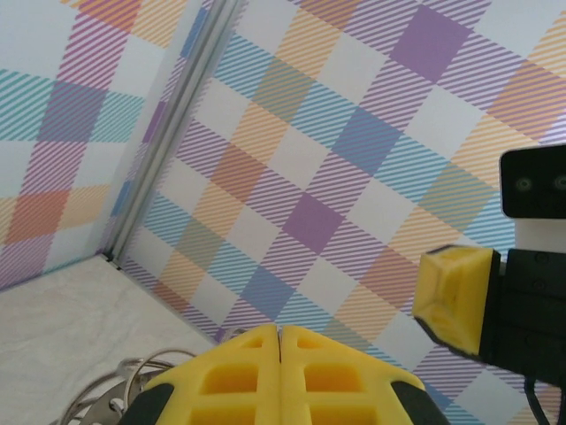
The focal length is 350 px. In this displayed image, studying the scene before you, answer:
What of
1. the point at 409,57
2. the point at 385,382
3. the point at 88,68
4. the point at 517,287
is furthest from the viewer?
the point at 409,57

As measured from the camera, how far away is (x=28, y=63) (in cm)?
39.2

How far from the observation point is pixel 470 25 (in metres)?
0.522

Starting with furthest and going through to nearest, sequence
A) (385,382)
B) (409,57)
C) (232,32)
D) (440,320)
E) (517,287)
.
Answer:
(232,32) → (409,57) → (517,287) → (440,320) → (385,382)

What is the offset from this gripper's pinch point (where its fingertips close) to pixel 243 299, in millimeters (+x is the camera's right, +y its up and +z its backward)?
(-72, -144, -632)

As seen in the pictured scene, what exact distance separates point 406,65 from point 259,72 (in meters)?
0.252

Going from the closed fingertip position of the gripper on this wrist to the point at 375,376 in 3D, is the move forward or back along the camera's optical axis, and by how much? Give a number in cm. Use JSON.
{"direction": "back", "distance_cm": 2.7}

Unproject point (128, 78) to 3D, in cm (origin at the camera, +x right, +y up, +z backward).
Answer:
(-23.2, 21.0, -53.6)

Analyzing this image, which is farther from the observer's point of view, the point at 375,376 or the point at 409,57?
the point at 409,57

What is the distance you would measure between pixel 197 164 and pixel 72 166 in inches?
8.92

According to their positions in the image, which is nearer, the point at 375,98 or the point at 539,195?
the point at 539,195

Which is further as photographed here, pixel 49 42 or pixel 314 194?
pixel 314 194

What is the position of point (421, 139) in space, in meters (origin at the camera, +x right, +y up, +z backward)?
(0.237, 0.123, -0.572)

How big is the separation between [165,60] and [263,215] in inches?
12.72

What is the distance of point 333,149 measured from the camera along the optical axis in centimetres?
61.7

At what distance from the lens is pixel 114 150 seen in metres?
0.607

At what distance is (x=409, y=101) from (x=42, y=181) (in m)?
0.582

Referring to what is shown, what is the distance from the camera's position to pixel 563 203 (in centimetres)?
18.6

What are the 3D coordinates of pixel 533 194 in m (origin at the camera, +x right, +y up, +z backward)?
(0.146, 0.011, -0.197)

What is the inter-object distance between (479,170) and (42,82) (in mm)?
634

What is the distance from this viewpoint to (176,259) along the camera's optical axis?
2.477ft

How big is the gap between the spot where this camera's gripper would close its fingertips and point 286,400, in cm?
3.4

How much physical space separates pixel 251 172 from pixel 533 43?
486 mm

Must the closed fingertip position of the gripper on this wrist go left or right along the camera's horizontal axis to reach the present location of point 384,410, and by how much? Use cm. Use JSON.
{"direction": "right", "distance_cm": 1.7}

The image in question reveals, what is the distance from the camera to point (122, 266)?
788 mm

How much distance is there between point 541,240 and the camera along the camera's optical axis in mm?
196

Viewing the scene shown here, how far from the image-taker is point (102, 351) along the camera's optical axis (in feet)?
1.761
